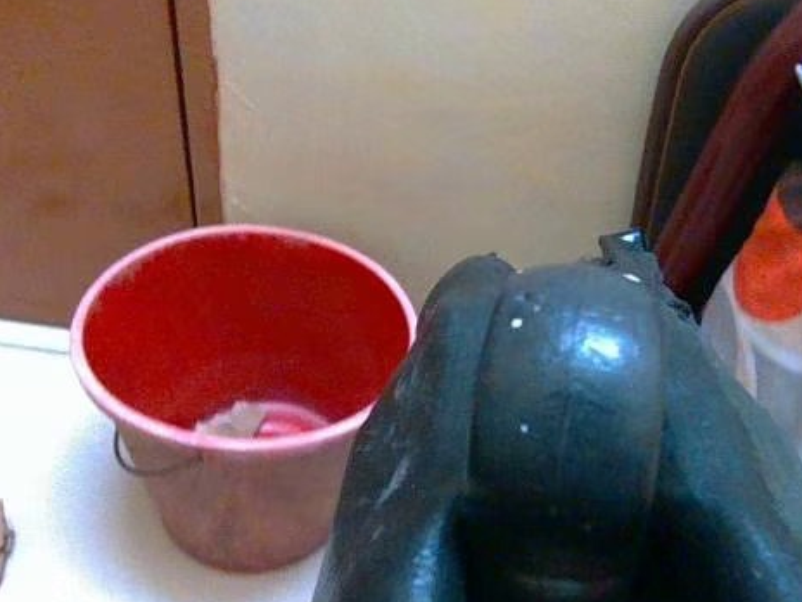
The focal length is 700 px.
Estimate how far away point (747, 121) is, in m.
0.53
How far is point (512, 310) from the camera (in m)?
0.06
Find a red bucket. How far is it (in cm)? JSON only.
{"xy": [246, 371], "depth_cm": 79.7}
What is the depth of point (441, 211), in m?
0.75
